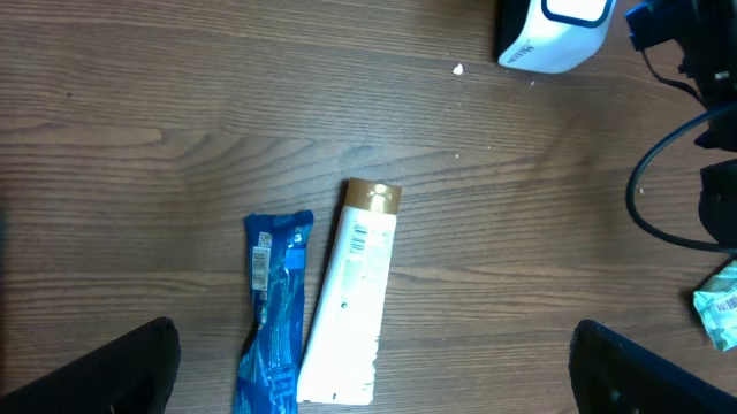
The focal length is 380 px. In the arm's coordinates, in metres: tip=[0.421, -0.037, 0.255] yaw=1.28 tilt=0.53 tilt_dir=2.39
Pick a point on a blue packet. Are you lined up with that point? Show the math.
Blue packet: at (278, 234)
Going straight down, the gripper lands at: (301, 250)
Gap right in the picture ≈ -0.019 m
Gap up in the picture ≈ 0.013 m
Picture right, in the arm's axes = (cos(yaw), sin(yaw)) = (cos(1.28), sin(1.28)) = (0.287, 0.958)
Picture up, in the arm's axes = (-sin(yaw), cos(yaw)) = (-0.958, 0.287)
Move = gap right · picture right + gap up · picture up = -0.019 · (0.287, 0.958) + 0.013 · (-0.958, 0.287) = (-0.018, -0.014) m
Goal = tip + move = (0.421, -0.037) + (-0.018, -0.014) = (0.403, -0.051) m
Length of the move = √((-0.018)² + (-0.014)²) = 0.023 m
Lined up (within 0.02 m)? 0.023 ≥ 0.02, so no
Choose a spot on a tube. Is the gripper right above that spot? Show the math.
Tube: at (336, 374)
Going straight down, the gripper lands at: (301, 250)
Gap right in the picture ≈ 0.035 m
Gap up in the picture ≈ -0.117 m
Picture right, in the arm's axes = (cos(yaw), sin(yaw)) = (cos(1.28), sin(1.28)) = (0.287, 0.958)
Picture up, in the arm's axes = (-sin(yaw), cos(yaw)) = (-0.958, 0.287)
Move = gap right · picture right + gap up · picture up = 0.035 · (0.287, 0.958) + (-0.117) · (-0.958, 0.287) = (0.122, 0.000) m
Goal = tip + move = (0.421, -0.037) + (0.122, 0.000) = (0.543, -0.037) m
Length of the move = √(0.122² + 0.000²) = 0.122 m
Lined up (within 0.02 m)? 0.122 ≥ 0.02, so no
